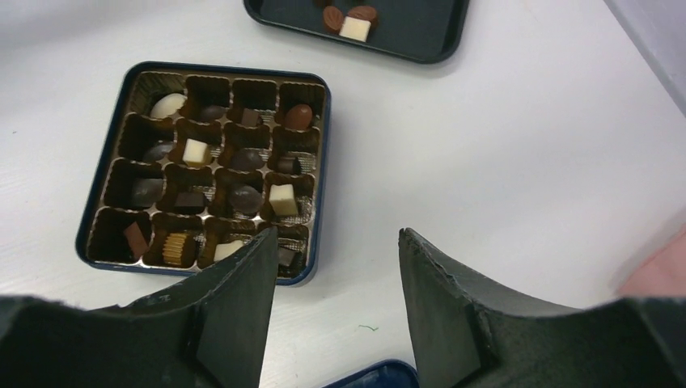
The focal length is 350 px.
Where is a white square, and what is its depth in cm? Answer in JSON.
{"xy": [356, 27], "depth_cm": 37.2}
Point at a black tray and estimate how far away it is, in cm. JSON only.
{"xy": [415, 35], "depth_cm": 38.9}
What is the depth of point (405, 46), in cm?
38.4
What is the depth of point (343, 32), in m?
0.37
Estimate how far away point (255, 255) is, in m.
0.11
